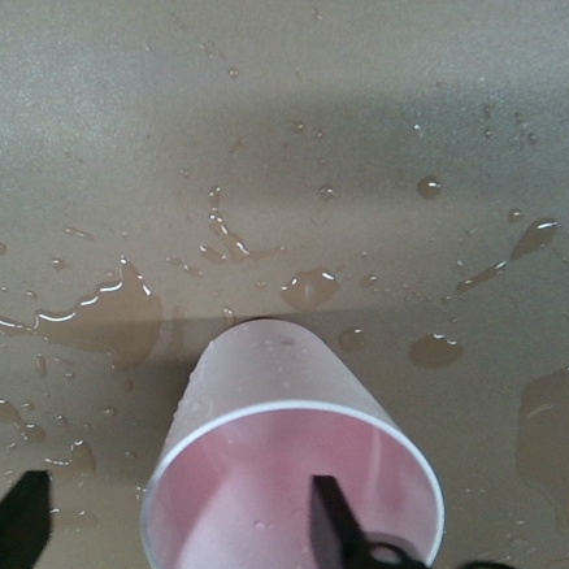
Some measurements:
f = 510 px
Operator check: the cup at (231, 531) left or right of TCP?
Right
